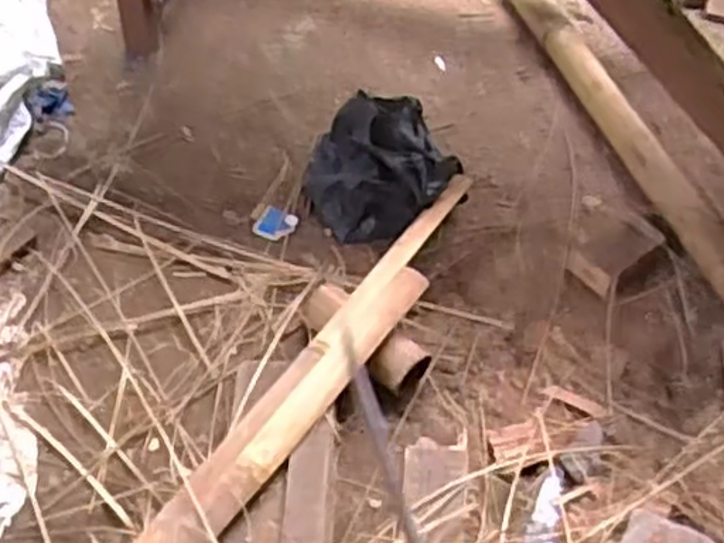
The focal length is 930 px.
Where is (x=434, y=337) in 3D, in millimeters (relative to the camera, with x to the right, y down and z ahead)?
(78, 71, 1003)

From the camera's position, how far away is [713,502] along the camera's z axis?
88.1 cm

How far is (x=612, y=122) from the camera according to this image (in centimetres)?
114.2

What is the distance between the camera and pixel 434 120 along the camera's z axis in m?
1.197

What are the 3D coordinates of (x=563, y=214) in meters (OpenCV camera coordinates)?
(0.233, -0.066, 1.083)

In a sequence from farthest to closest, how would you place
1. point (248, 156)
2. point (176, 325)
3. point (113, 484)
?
point (248, 156) → point (176, 325) → point (113, 484)

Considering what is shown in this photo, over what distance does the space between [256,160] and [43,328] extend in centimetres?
32.5

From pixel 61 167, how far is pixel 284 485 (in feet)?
1.688

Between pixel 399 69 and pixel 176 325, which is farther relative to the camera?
pixel 399 69

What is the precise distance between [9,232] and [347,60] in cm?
49.0

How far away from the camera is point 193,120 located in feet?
3.831

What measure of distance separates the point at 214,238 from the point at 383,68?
1.141 ft

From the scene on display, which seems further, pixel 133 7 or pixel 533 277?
pixel 133 7

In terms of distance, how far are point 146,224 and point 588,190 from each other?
533 mm

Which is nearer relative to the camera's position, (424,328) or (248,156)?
(424,328)

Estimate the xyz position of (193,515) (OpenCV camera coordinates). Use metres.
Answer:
(-0.147, 0.213, 0.812)

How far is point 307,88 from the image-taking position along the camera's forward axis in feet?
3.951

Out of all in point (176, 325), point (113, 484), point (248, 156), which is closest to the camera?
point (113, 484)

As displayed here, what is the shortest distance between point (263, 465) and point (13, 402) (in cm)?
28.3

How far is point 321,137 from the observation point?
113.5cm

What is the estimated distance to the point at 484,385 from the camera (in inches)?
38.49

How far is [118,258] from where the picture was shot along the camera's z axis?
3.412ft

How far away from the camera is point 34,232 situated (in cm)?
104.2
